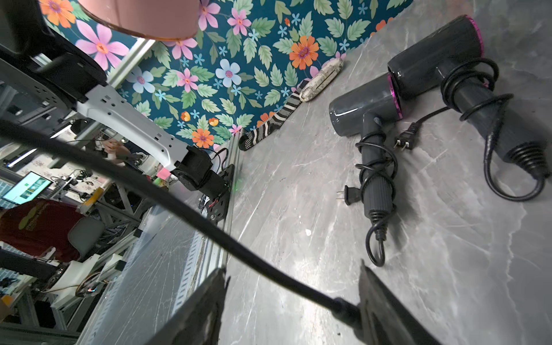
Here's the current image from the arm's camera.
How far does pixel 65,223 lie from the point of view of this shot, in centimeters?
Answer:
172 centimeters
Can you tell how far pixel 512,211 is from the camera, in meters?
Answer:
0.19 meters
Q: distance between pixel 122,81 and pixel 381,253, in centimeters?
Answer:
85 centimeters
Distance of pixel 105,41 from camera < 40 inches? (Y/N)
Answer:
Y
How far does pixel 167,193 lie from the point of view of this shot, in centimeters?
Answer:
7 centimeters
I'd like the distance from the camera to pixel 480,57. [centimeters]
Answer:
28 centimeters
